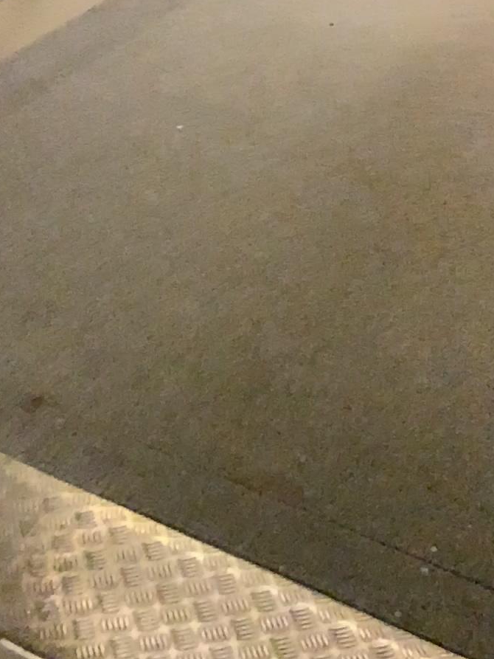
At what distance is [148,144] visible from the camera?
9.02 ft

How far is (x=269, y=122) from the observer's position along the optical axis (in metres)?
2.84

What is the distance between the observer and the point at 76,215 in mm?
2502

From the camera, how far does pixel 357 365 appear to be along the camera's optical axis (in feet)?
6.96

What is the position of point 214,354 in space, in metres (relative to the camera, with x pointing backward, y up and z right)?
(-2.14, -0.04, -0.06)

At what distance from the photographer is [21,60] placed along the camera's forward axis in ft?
10.2

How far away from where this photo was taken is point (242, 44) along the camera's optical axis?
10.5 feet

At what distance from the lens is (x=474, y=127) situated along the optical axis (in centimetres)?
284

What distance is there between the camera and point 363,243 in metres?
2.43

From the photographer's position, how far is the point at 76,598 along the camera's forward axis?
1.65 meters
